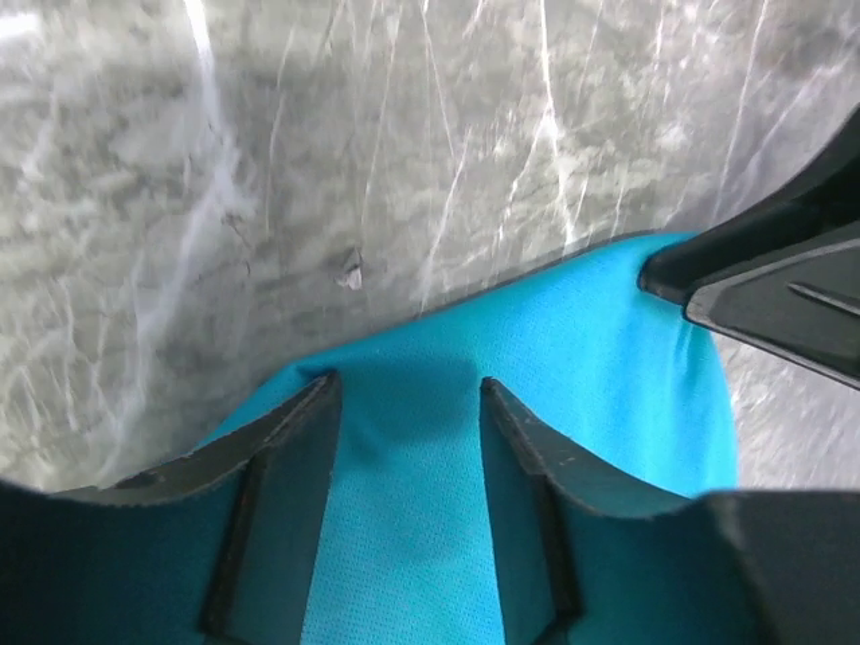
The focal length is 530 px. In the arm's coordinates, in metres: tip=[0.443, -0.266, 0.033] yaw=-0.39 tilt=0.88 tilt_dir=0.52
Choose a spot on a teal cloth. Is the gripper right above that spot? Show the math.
Teal cloth: pixel (601, 356)
Going straight down, the gripper lands at: (390, 379)
Error right in the picture ≈ 0.086 m
Error up in the picture ≈ -0.005 m, ignoring height (the point only appears above the landing spot because of the viewpoint)
Picture right, in the arm's axes = (cos(yaw), sin(yaw)) = (cos(-0.39), sin(-0.39)) = (0.925, -0.380)
Picture up, in the arm's axes = (-sin(yaw), cos(yaw)) = (0.380, 0.925)
Move = error right × picture right + error up × picture up = 0.086 × (0.925, -0.380) + (-0.005) × (0.380, 0.925) = (0.078, -0.037) m
Goal = tip + move = (0.443, -0.266) + (0.078, -0.037) = (0.521, -0.303) m
Length of the move = √(0.078² + (-0.037)²) = 0.086 m
Lined up (within 0.02 m)? 0.086 ≥ 0.02, so no
